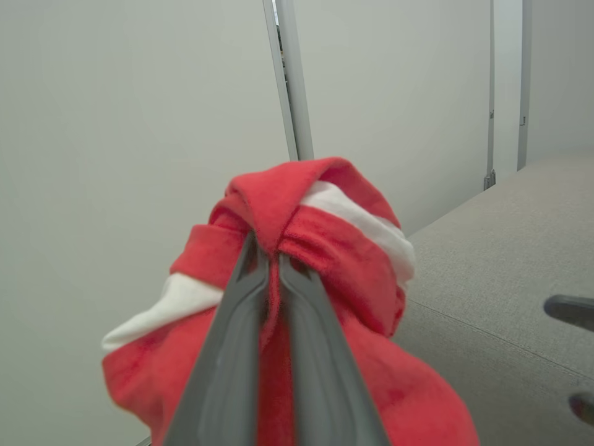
Depth check: is the spot at (329, 114) in front of the spot at (484, 335) from the camera's point of view? Yes or no?
Answer: No
Between the spot at (563, 261) and the spot at (508, 105), how much farther out is the latter?
Answer: Approx. 75.4 cm
What depth does the camera see the spot at (317, 21) at?
Answer: Approx. 69.0 cm
Quick one: depth of the spot at (429, 57)?
Answer: Approx. 98.4 cm
Estimate depth: the spot at (108, 89).
Answer: Approx. 46.8 cm
What's the straight distance from the spot at (429, 57) over to the spot at (329, 114)?
Answer: Approx. 48.9 cm
